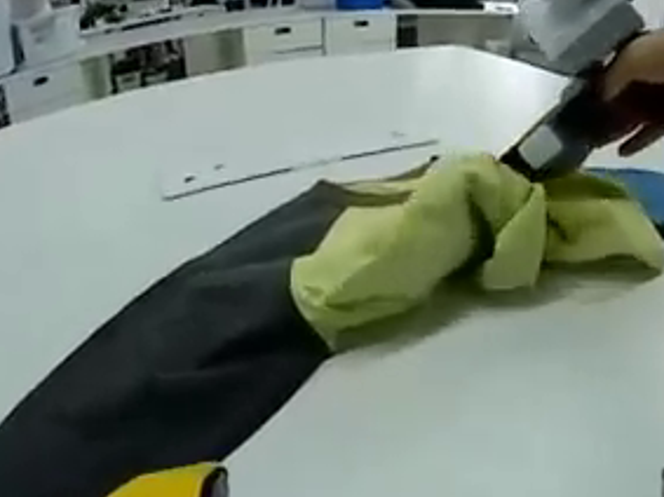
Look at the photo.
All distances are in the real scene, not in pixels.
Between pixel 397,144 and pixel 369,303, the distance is 29.7 cm.
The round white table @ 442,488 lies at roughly 18.2 cm from the camera.
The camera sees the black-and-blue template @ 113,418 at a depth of 22.3 cm.
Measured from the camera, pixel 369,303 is 25.9 cm away.
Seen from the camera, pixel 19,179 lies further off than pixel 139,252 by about 19.4 cm.
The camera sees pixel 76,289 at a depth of 33.7 cm.
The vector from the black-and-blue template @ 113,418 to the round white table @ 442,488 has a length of 16.1 cm.
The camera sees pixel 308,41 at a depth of 229.8 cm.
